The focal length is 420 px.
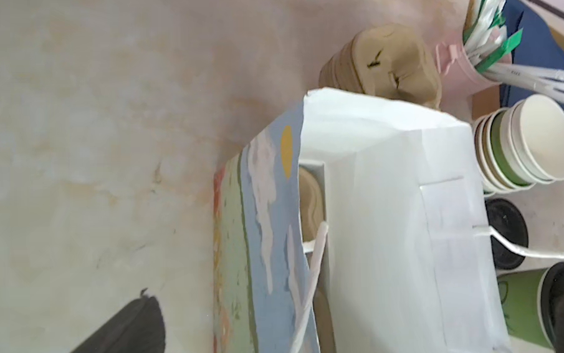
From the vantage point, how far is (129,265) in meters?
0.444

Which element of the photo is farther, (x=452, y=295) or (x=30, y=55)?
(x=30, y=55)

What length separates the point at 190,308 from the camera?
0.457 m

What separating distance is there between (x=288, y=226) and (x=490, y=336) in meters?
0.141

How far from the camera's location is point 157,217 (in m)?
0.457

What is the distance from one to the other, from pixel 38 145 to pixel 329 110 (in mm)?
300

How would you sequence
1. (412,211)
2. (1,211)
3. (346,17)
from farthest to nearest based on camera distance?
(346,17)
(1,211)
(412,211)

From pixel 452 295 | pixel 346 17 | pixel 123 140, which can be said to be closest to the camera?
pixel 452 295

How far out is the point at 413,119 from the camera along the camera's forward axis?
0.279 meters

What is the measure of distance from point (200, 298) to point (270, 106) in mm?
204

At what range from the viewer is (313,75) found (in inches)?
21.24

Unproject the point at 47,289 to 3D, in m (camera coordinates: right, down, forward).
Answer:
(-0.194, 0.083, 0.421)

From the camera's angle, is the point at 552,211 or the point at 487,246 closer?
the point at 487,246

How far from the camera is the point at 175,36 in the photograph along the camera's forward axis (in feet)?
1.588

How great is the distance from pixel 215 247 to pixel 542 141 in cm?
35.2

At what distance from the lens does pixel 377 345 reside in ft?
1.235

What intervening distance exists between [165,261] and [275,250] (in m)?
0.205

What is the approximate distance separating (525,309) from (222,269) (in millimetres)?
326

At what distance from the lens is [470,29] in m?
0.458

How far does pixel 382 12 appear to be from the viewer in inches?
23.50

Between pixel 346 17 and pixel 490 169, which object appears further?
pixel 346 17

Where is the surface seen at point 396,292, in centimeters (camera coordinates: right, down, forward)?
(9.3, 8.4, 34.3)

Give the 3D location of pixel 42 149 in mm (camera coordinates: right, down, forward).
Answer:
(-215, -28, 430)
